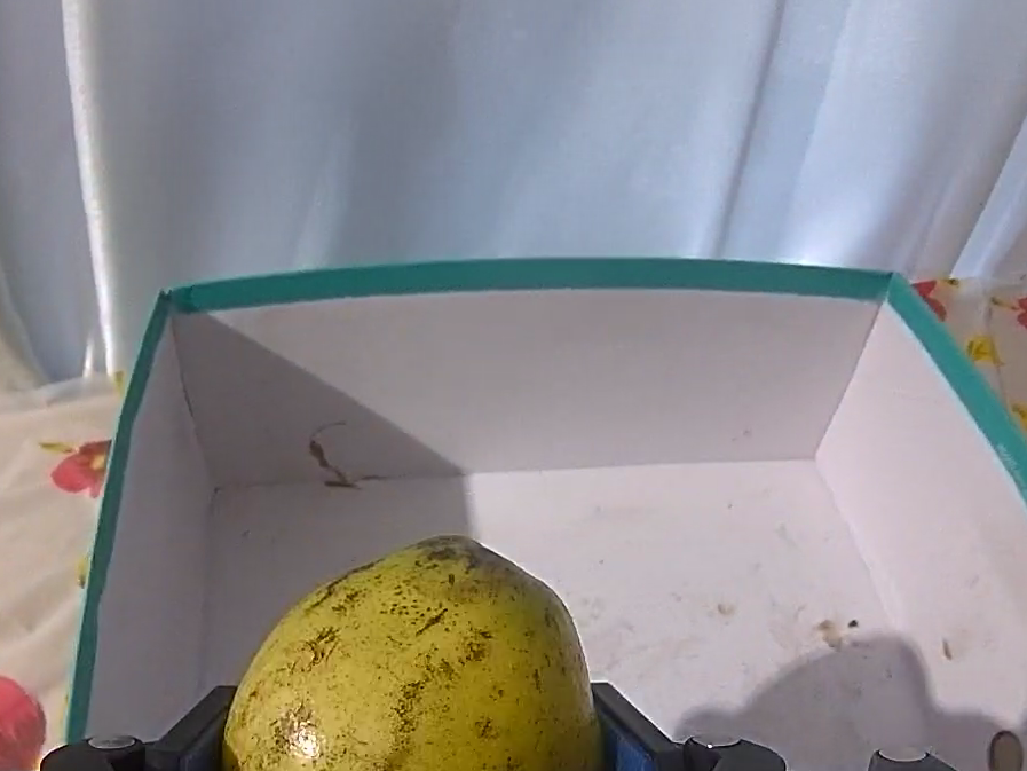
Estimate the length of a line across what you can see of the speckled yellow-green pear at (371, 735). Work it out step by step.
True span: about 5.2 cm
Endpoints: (224, 735), (600, 735)
Span in pixels = 600 - 224 = 376 px
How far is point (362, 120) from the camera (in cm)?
33.9
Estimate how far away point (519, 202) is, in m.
0.392
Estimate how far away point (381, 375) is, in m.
0.325
